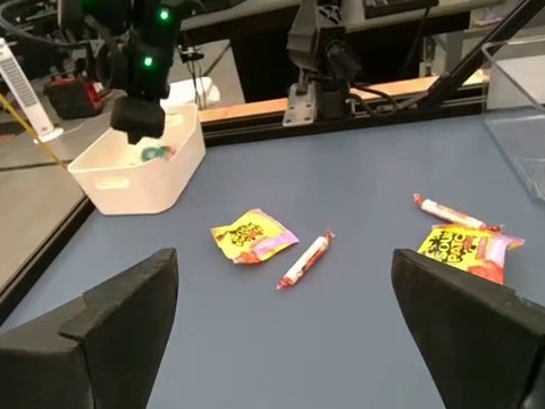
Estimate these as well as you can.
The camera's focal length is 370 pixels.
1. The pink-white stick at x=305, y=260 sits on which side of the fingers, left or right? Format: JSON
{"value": "right"}
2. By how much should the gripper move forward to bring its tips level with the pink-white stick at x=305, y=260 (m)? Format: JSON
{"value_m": 0.227}
